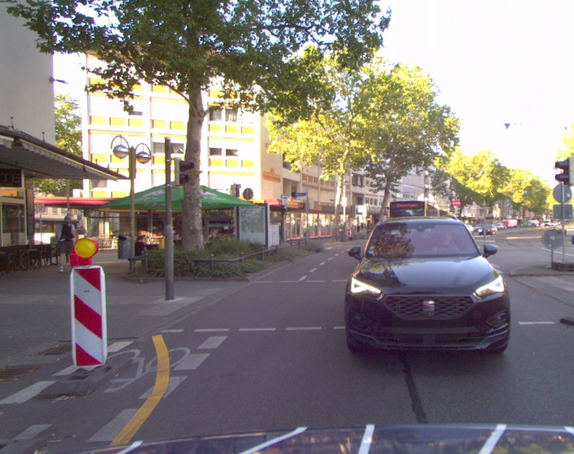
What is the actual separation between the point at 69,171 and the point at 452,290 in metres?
16.0

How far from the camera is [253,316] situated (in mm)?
7459

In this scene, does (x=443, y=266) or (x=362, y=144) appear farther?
(x=362, y=144)

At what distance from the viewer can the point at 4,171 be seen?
52.9 ft

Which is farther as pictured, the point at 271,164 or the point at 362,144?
the point at 271,164

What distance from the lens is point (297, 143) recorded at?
3109 cm

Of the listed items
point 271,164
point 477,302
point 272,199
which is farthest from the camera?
point 271,164

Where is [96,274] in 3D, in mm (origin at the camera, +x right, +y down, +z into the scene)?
(-6179, 1617, 14892)

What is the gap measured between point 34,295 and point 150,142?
2427 cm

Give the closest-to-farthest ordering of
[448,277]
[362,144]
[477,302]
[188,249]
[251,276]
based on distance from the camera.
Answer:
[477,302] < [448,277] < [251,276] < [188,249] < [362,144]

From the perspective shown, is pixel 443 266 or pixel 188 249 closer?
pixel 443 266

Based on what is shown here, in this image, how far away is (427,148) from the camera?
1636 inches

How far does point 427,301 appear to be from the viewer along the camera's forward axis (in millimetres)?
3609

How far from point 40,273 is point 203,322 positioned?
1066 centimetres

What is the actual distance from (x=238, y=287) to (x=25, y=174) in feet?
33.7

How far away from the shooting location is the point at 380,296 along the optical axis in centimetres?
388

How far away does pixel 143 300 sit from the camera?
9551mm

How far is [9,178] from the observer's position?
14558 millimetres

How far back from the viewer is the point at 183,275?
1164 cm

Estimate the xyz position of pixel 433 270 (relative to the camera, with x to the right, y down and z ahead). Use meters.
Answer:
(1.83, 0.55, 4.52)

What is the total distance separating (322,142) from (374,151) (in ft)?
13.6

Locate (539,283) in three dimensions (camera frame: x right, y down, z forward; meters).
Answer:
(6.50, 1.47, 8.83)

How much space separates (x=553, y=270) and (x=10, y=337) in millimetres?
12418
